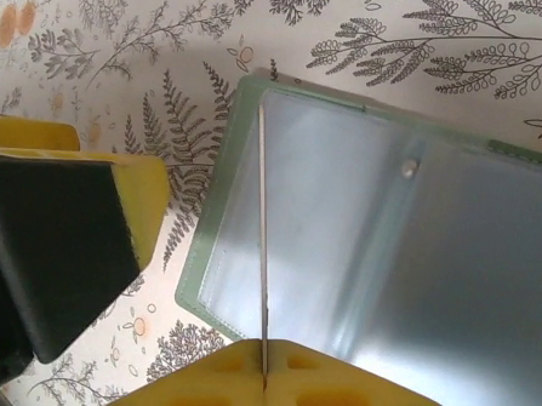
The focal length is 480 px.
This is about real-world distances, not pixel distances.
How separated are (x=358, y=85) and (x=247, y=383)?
12.6 cm

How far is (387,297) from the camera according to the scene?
15.9 centimetres

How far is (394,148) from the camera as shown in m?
0.161

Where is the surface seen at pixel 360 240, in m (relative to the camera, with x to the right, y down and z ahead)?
(0.031, 0.013, 0.166)

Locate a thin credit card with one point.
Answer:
[263,232]

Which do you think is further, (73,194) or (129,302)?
(129,302)

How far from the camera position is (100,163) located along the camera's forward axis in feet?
0.427

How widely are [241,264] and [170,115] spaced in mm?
90

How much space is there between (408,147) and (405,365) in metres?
0.070

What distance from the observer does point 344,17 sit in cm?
17.8

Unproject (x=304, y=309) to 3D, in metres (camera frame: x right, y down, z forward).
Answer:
(0.013, 0.040, 0.178)

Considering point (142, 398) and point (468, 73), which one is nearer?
point (142, 398)

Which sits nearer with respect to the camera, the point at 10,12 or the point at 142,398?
the point at 142,398

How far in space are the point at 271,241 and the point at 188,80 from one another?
9.7 centimetres

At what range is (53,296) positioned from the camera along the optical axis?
12.6 cm

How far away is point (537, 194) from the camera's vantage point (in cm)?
13.3

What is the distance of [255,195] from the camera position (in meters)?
0.199

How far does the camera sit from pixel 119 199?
5.30 inches

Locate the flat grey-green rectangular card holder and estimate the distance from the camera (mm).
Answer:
[437,256], 149 mm
